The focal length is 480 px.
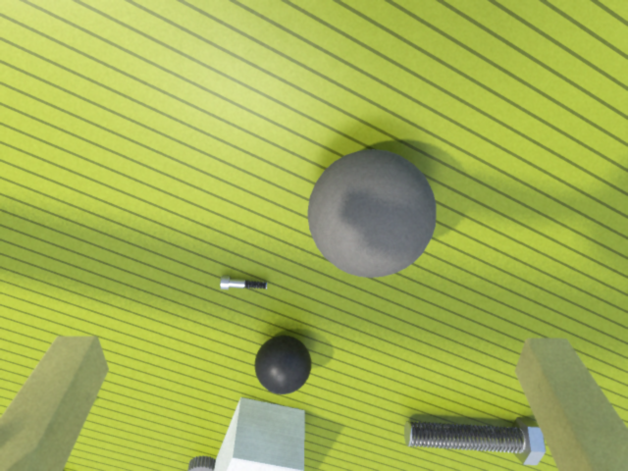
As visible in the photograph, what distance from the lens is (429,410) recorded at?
0.397m

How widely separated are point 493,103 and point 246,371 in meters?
0.254

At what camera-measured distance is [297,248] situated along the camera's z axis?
30.5 cm

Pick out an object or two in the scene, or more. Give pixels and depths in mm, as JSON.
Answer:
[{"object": "bolt", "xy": [239, 284], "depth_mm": 311}, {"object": "block", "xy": [263, 439], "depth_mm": 361}, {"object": "ball", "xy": [372, 213], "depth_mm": 219}, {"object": "gear", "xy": [202, 463], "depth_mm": 423}]

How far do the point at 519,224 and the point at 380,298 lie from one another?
10.1cm

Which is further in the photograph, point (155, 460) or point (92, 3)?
point (155, 460)

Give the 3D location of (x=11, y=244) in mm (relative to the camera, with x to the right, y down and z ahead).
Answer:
(-190, 6, 301)

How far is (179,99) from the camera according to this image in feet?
0.825

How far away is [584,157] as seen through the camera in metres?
0.272

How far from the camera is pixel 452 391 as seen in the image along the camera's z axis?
0.384 meters

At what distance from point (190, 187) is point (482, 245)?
7.24 inches

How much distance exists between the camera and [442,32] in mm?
235

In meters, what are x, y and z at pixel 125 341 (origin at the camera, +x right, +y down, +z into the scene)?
(-0.137, 0.077, 0.349)

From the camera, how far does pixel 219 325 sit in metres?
0.341

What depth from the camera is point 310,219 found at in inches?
9.58

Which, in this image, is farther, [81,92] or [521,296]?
[521,296]

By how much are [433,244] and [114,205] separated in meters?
0.197

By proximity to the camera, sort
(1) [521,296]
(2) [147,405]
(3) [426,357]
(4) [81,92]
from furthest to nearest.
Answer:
(2) [147,405], (3) [426,357], (1) [521,296], (4) [81,92]
